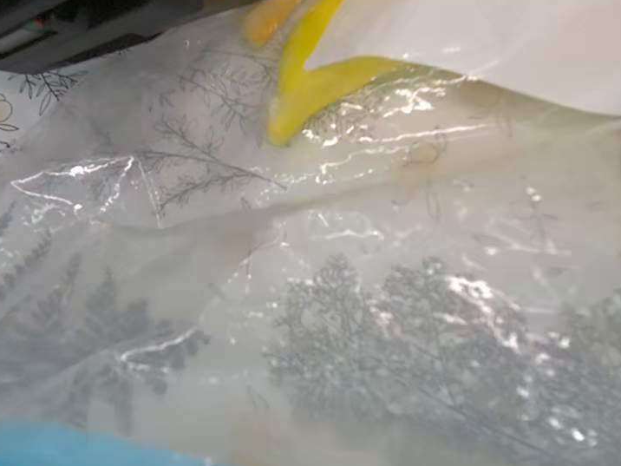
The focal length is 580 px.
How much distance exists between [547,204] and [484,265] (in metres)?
0.027

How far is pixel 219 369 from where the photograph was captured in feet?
0.541

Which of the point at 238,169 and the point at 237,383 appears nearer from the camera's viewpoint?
the point at 237,383

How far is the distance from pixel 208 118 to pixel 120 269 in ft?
0.196

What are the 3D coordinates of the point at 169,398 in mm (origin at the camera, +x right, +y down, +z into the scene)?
(-40, 44, 161)

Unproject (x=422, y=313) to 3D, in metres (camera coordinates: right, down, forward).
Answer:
(0.030, 0.021, 0.175)

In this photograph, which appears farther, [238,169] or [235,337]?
[238,169]

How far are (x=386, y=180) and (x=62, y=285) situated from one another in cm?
10.7

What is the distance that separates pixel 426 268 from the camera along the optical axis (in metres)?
0.180

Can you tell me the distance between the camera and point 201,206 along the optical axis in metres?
0.187

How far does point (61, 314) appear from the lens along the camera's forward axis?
0.171 metres

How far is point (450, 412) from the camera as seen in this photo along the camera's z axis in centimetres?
16.3

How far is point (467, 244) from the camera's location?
0.603 feet

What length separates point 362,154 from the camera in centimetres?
19.6

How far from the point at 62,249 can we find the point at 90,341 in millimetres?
32

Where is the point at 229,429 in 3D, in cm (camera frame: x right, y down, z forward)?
(-2.3, 5.0, 15.8)

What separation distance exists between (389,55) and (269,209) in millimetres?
57

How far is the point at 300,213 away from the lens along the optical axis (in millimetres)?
187

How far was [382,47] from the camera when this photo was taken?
0.160 metres

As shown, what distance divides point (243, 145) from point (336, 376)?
78 mm
